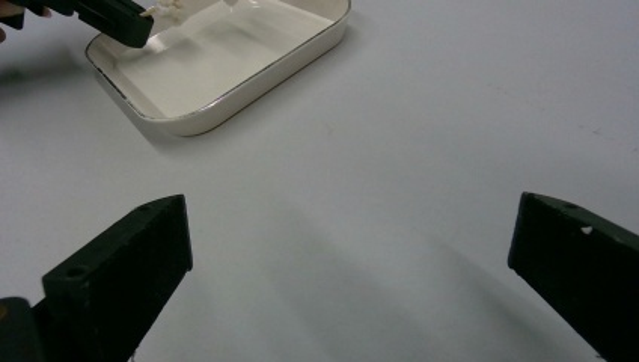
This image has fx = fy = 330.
Input: For this image, is the camera closer to point column 305, row 68 or not, when compared with the tray at column 249, row 80?
Output: No.
Input: For this image, is the camera closer to point column 17, row 195 or not, when compared with point column 430, row 227?
Output: No.
Input: For this image, is the camera closer to point column 39, row 269 or not, when compared with point column 537, row 198?
Output: No.
Input: I'd like the distance from the camera to point column 522, row 109. I need it in inches. A rough figure will do. Tell me briefly.
Output: Close to 6 in.
